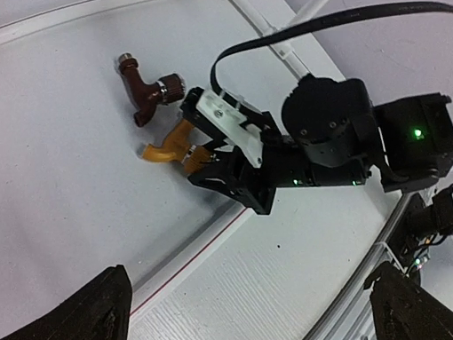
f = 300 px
How far do I need to slide sideways to line up with the dark reddish-brown faucet (m)? Answer: left 0.116 m
how far till the fingertips are even with the dark reddish-brown faucet
[m] Answer: roughly 0.310 m
